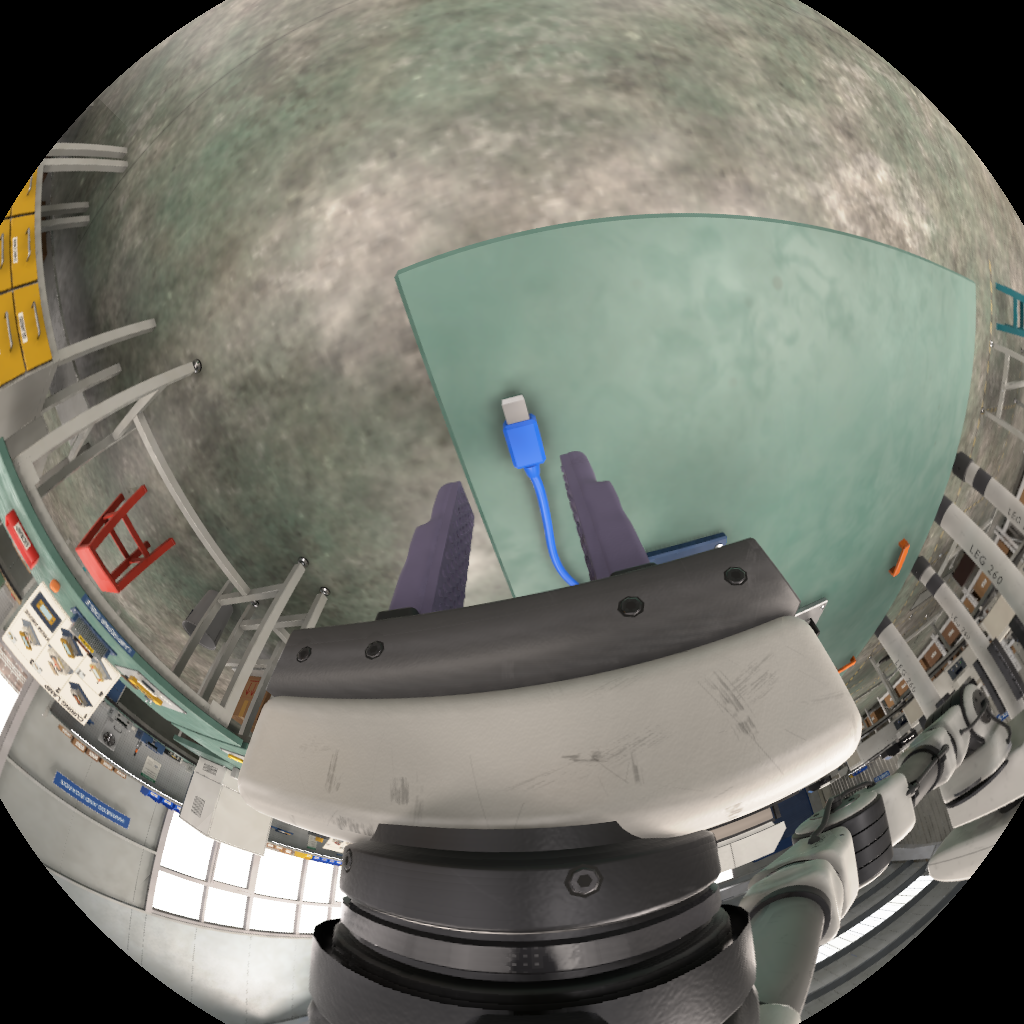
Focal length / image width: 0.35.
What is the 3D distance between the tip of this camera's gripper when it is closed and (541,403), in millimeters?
59

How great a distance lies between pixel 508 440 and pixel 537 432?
0.016 m

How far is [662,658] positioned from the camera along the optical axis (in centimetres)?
4.9

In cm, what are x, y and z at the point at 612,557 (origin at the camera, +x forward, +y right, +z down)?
(8.6, 2.5, 1.1)

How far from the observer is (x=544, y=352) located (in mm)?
169

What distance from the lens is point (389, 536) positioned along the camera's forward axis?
1.256 metres

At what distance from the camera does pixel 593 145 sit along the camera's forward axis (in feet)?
1.844

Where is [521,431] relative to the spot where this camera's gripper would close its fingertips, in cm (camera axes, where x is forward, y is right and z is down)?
(2.6, 0.4, -3.1)

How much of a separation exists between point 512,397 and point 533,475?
0.150 ft

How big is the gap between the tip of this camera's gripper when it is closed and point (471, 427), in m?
0.058

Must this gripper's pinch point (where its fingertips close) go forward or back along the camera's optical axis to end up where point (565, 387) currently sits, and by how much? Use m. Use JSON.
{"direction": "forward", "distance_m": 0.027}

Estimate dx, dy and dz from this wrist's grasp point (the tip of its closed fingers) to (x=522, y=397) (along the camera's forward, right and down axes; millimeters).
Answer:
(20, 4, -47)

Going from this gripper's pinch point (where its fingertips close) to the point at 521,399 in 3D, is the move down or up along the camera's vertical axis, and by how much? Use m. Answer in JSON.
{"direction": "up", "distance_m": 0.046}

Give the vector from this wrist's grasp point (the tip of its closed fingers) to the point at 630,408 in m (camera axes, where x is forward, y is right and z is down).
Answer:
(0.033, 0.065, -0.047)

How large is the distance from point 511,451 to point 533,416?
2.2 cm

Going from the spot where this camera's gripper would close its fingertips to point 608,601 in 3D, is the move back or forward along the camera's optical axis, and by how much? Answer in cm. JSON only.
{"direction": "back", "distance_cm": 9.2}

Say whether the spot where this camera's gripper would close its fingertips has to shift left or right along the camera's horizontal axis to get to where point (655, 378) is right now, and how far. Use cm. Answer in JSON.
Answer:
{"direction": "right", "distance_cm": 7.8}

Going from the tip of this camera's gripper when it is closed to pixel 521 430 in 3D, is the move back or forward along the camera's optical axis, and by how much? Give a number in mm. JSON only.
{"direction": "forward", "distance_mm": 26}

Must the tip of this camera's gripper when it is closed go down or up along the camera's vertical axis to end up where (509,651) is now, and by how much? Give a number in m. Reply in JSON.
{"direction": "down", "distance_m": 0.035}

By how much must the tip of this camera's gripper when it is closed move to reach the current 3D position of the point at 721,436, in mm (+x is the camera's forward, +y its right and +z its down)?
(41, 131, -37)
